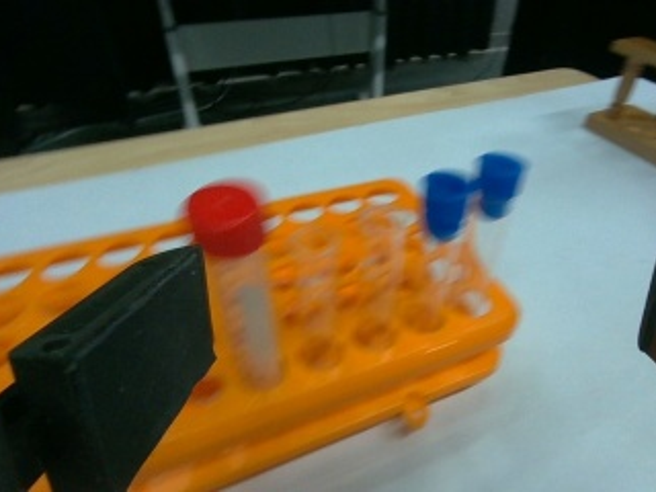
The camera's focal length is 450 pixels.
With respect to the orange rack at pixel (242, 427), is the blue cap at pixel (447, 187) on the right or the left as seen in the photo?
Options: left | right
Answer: right
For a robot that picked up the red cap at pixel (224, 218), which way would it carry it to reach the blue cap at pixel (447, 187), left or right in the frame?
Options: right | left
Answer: right
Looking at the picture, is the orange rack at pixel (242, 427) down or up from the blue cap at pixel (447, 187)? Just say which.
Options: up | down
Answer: down
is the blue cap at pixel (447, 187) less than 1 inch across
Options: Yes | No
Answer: Yes
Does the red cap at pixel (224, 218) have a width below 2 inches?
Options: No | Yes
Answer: Yes
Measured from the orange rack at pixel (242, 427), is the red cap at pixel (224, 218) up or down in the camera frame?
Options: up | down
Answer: up
